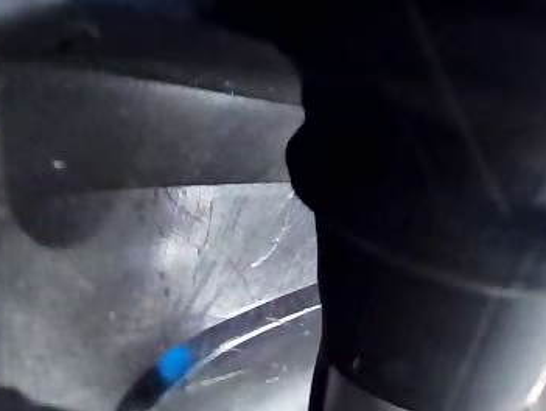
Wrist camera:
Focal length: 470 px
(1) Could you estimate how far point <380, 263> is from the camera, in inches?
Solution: Roughly 2.7 in from the viewpoint.
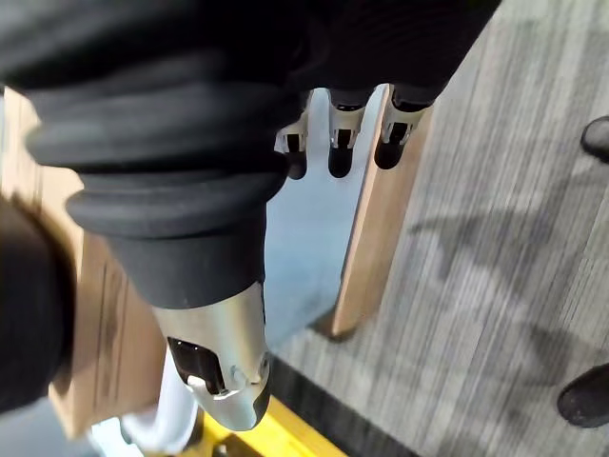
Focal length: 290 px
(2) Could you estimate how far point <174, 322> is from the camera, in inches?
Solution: Roughly 2.7 in from the viewpoint.
